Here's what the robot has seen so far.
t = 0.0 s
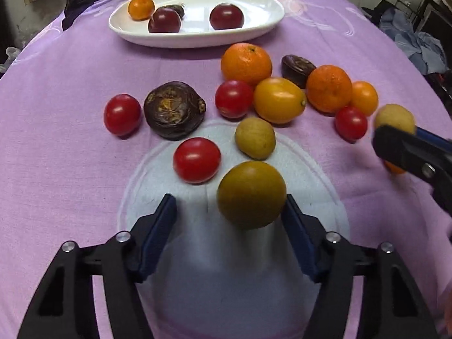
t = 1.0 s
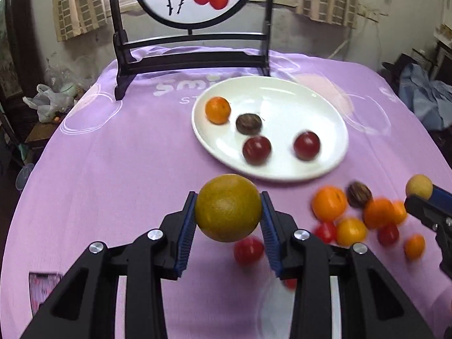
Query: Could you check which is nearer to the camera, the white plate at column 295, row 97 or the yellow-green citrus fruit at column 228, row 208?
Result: the yellow-green citrus fruit
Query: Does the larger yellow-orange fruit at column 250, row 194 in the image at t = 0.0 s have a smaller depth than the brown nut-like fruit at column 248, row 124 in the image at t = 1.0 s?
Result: yes
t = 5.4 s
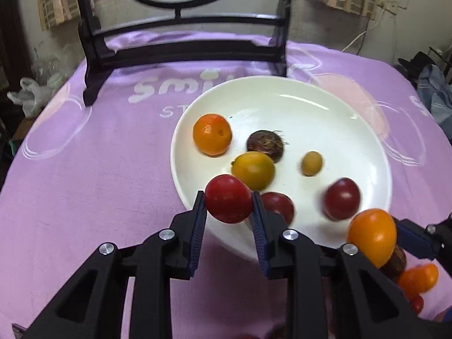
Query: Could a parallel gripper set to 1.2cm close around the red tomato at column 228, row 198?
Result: no
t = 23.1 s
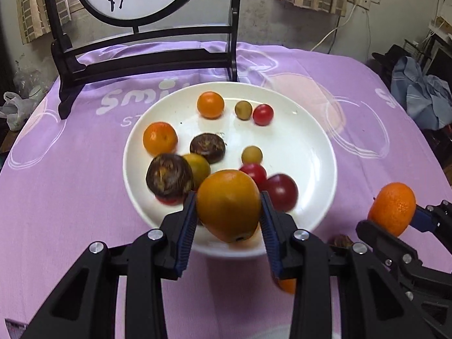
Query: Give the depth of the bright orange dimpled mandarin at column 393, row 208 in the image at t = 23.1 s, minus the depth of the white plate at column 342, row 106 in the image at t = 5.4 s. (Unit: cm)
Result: -16.0cm
